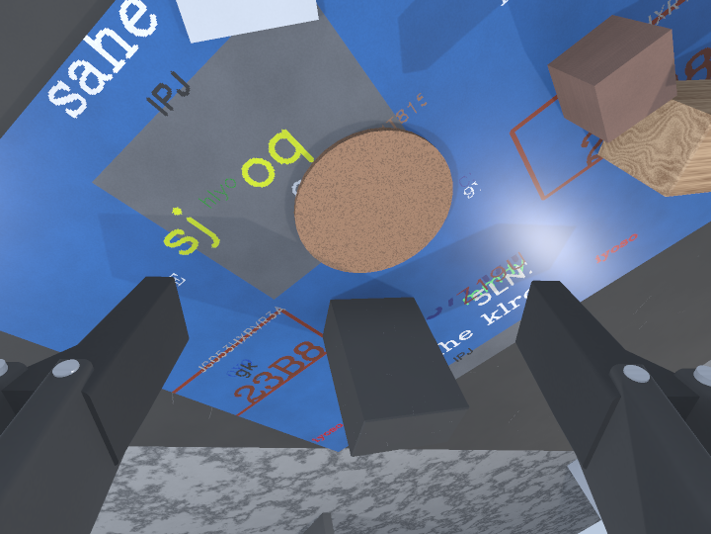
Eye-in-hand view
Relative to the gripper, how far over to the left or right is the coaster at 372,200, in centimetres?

right by 1.0 centimetres

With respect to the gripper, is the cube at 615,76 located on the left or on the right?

right

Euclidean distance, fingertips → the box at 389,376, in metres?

0.113 metres

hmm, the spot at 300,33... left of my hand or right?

left

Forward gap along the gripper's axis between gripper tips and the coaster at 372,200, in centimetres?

10.8 centimetres

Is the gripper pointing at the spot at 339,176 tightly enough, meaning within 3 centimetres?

yes

